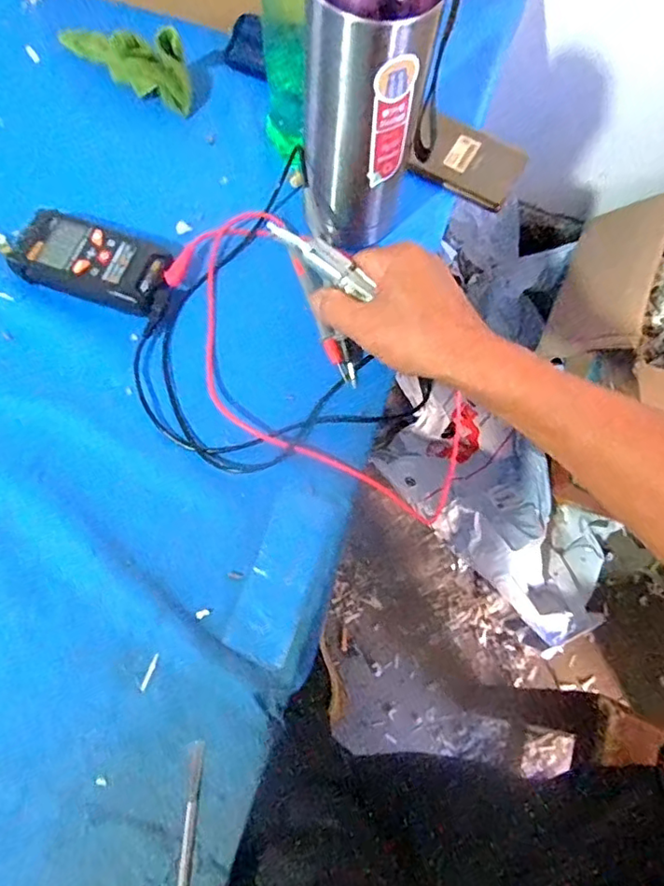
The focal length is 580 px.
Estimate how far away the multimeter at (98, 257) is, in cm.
45.2
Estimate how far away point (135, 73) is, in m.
0.492
